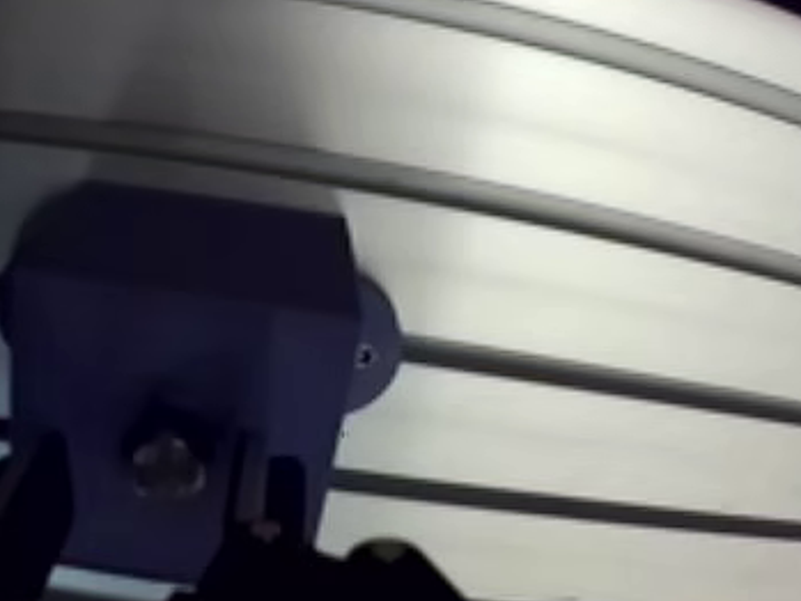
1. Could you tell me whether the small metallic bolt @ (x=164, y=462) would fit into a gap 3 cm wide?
yes
